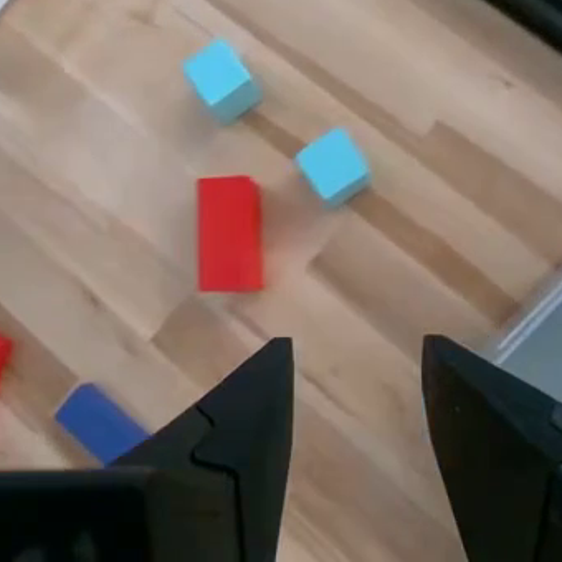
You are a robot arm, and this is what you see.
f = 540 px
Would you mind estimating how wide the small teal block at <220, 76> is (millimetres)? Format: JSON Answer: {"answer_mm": 29}
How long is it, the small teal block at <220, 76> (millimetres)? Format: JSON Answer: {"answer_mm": 41}
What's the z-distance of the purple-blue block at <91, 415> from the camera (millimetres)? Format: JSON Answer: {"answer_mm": 302}
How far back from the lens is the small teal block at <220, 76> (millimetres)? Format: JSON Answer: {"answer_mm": 290}
